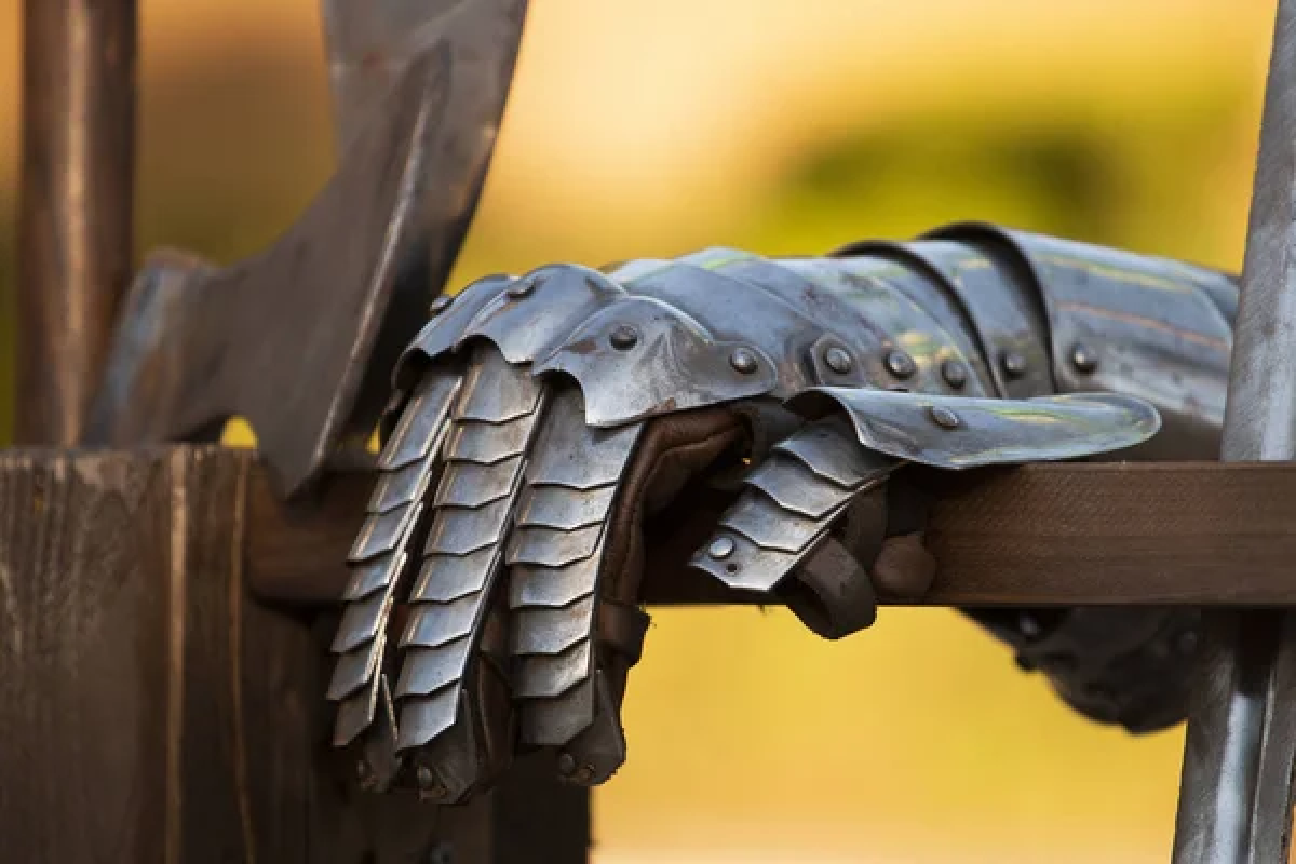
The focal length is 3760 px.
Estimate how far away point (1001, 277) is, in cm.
106.9
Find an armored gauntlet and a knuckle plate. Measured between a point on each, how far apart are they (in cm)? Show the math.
Armored gauntlet: pixel (752, 428), depth ≈ 94.6 cm
Knuckle plate: pixel (655, 363), depth ≈ 93.3 cm
Offset in the image plane ≈ 2.9 cm
Depth offset = 94.6 − 93.3 = 1.3 cm
Distance = √(offset in the image plane² + depth offset²) = √(2.9² + 1.3²) = 3.2 cm
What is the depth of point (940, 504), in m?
0.94
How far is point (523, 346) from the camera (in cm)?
95.5
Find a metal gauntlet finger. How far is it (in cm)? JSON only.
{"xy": [465, 588], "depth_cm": 93.0}
